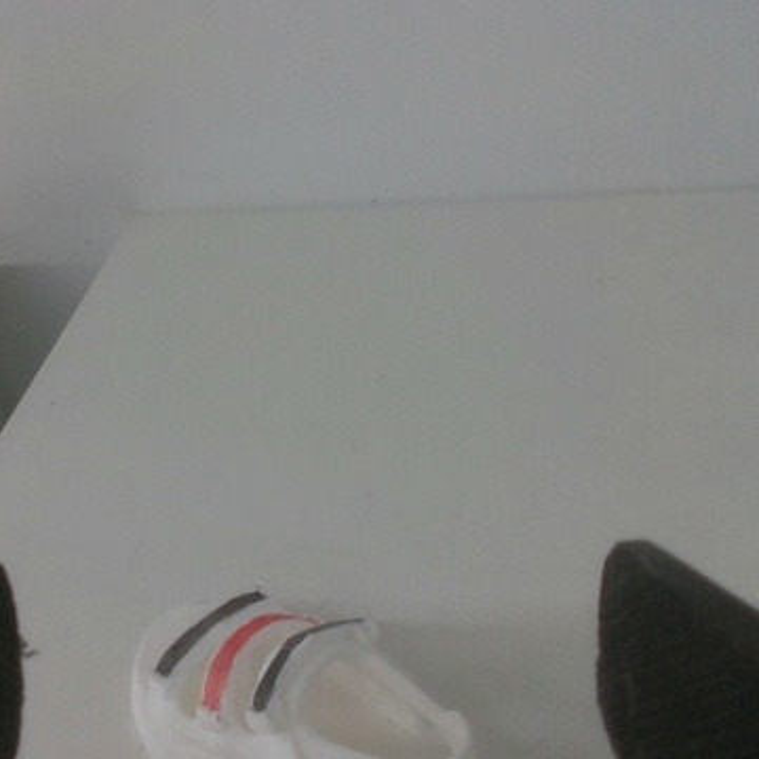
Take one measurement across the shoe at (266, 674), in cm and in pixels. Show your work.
Actual size ≈ 8.2 cm
Opposite edges: (131, 674), (405, 674)
Apparent size = 405 − 131 = 274 px
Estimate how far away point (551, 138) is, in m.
0.603
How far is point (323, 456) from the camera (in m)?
0.410
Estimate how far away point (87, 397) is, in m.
0.470
